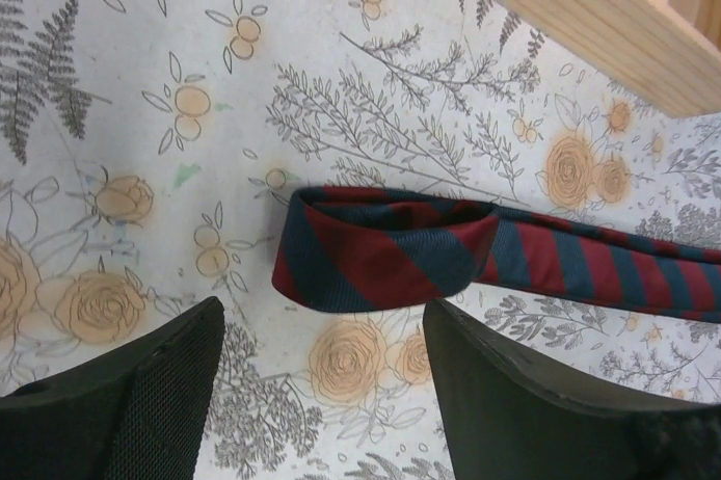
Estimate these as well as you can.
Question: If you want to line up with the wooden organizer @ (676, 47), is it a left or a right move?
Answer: Right

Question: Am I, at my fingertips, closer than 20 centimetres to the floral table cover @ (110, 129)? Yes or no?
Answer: Yes

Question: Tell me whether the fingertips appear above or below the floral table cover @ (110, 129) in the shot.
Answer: Below

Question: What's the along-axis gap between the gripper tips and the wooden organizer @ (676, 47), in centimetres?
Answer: 14.5 centimetres

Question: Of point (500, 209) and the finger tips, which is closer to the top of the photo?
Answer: Point (500, 209)

